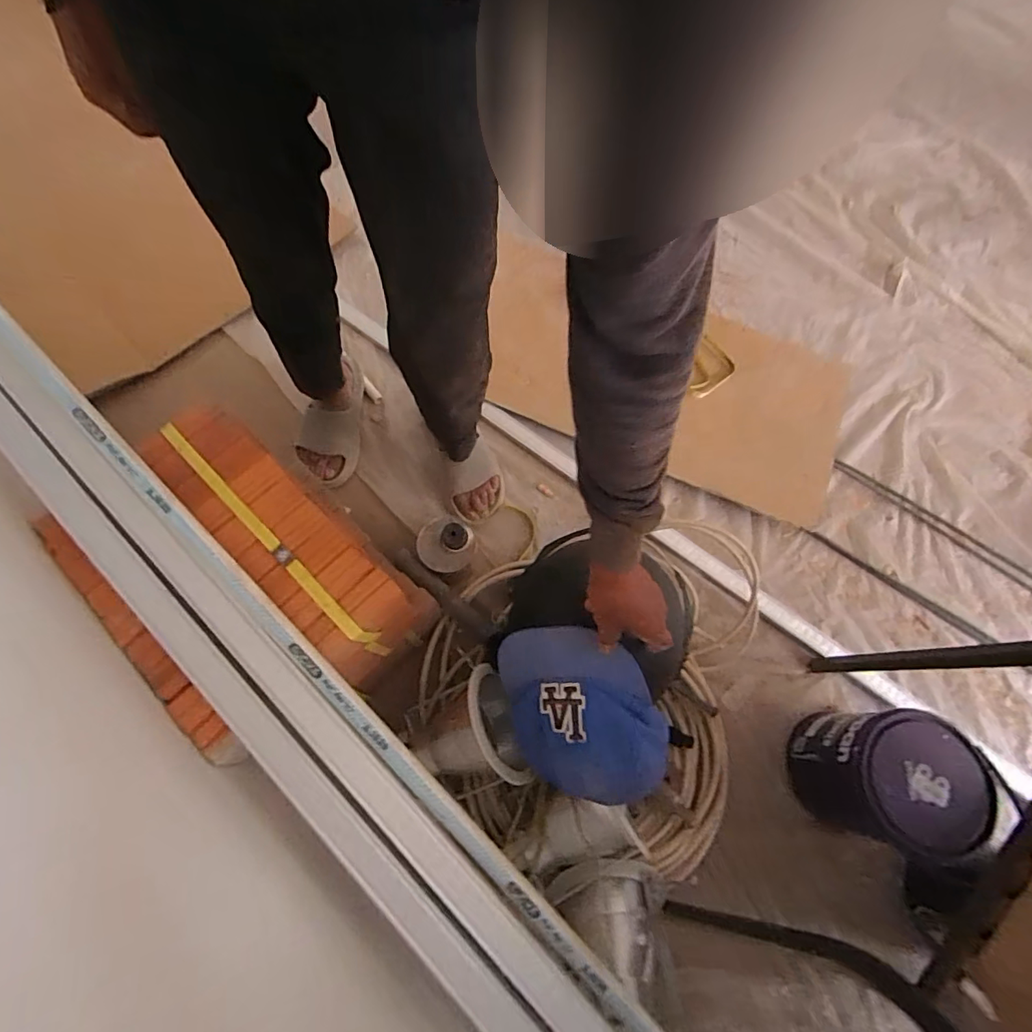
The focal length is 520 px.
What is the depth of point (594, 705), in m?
0.59
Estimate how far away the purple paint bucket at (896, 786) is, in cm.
75.9
